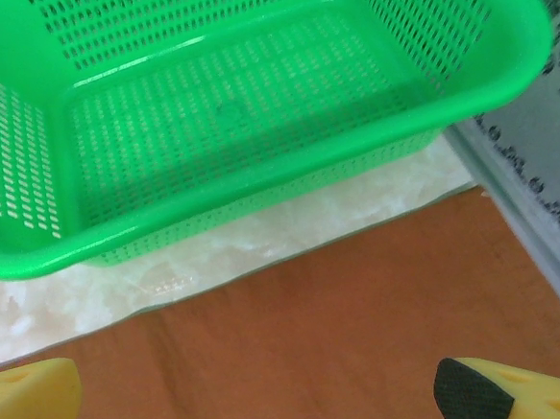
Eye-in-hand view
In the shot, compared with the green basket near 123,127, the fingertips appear lower.
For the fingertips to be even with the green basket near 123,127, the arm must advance 28.2 cm.
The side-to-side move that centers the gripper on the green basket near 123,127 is 12.5 cm to the left.
